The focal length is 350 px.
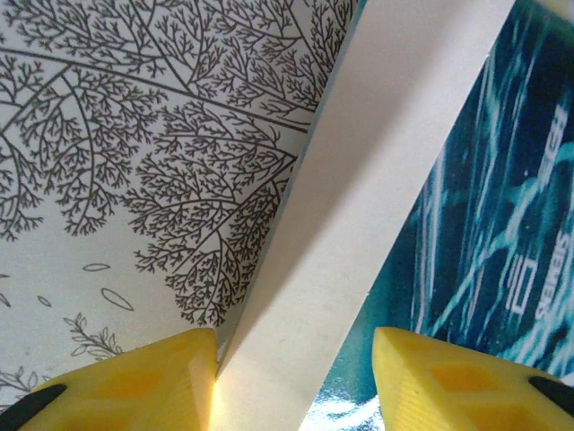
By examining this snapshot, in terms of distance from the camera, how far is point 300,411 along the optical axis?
0.10 m

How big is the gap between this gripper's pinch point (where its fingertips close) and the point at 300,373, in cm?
0.9

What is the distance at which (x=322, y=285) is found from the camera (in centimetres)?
9.2

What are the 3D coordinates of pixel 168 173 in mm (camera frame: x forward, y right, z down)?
(86, -30, -10)

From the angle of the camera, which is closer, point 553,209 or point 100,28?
point 100,28

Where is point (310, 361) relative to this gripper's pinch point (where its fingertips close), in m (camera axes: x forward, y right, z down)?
(0.002, 0.004, 0.005)

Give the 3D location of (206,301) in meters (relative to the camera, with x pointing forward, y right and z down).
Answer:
(0.093, -0.022, 0.023)

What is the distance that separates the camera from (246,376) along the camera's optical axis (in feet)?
0.32

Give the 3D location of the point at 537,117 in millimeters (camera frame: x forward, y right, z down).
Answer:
(107, 76, -30)

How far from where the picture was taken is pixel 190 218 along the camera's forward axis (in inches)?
3.51

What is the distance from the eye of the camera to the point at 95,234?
0.09m

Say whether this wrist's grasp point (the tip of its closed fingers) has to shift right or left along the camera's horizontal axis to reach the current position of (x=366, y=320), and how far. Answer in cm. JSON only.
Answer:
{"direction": "right", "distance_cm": 2.1}

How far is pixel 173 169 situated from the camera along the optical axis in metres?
0.09

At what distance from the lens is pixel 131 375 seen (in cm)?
7.1

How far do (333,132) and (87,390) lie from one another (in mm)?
76

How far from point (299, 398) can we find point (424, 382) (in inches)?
1.77

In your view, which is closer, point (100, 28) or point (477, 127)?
point (100, 28)

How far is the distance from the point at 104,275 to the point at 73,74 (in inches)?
1.87

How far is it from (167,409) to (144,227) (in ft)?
0.14

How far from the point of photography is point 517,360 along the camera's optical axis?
11.8cm

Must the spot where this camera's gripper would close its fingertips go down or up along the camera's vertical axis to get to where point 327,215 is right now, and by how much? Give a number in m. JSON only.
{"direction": "up", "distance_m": 0.034}

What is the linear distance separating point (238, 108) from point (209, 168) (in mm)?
17

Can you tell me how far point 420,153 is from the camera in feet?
0.29
